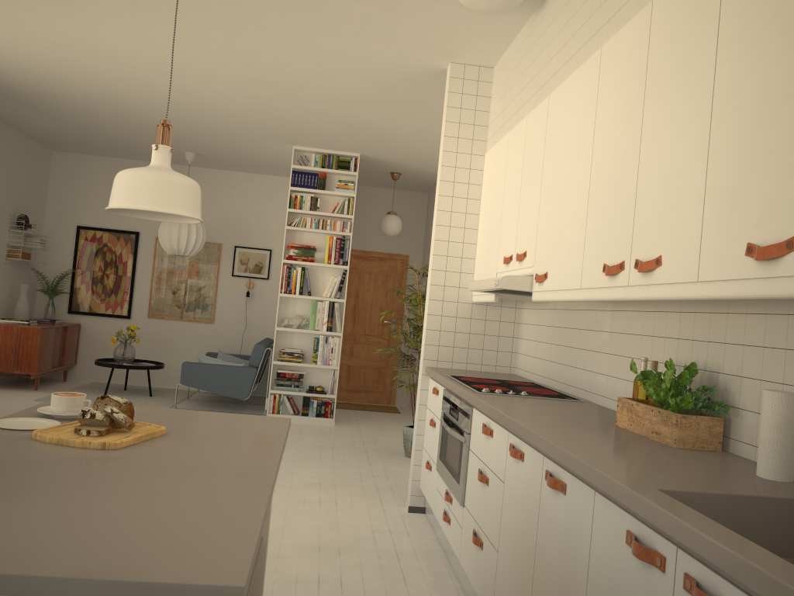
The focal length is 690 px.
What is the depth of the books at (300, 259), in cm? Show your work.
Edges: (285, 257), (314, 260)
Actual size ≈ 31.4 cm
Size in the image = √((314 − 285)² + (260 − 257)²) = 29 px
Depth = focal length × actual size / size in the image = 690 × 31.4 / 29 = 747.1 cm
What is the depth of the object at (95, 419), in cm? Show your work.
Edges: (77, 420), (114, 422)
Actual size ≈ 9.5 cm
Size in the image = √((114 − 77)² + (422 − 420)²) = 37 px
Depth = focal length × actual size / size in the image = 690 × 9.5 / 37 = 177.2 cm
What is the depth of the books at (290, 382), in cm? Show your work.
Edges: (274, 382), (302, 383)
Actual size ≈ 30.3 cm
Size in the image = √((302 − 274)² + (383 − 382)²) = 28 px
Depth = focal length × actual size / size in the image = 690 × 30.3 / 28 = 746.7 cm
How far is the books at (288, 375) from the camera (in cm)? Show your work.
Edges: (276, 374), (303, 375)
Actual size ≈ 29.3 cm
Size in the image = √((303 − 276)² + (375 − 374)²) = 27 px
Depth = focal length × actual size / size in the image = 690 × 29.3 / 27 = 748.8 cm
